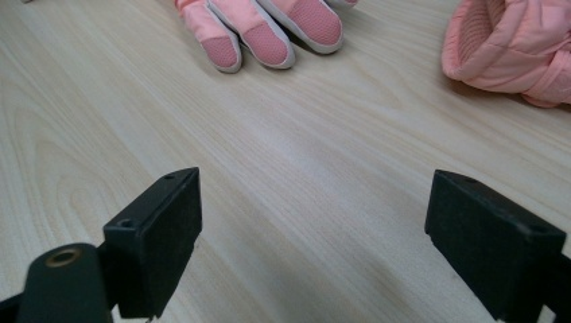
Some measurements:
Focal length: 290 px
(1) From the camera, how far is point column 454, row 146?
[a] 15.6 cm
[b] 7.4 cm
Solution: [a] 15.6 cm
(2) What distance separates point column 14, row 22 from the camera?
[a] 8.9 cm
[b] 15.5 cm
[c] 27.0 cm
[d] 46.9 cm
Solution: [c] 27.0 cm
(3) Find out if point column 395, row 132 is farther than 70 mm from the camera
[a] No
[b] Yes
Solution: [b] Yes
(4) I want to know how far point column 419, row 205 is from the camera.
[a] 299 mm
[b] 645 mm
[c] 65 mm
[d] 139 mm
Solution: [d] 139 mm
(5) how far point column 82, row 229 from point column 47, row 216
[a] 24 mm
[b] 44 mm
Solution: [a] 24 mm
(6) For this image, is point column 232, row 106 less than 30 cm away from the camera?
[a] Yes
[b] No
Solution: [a] Yes
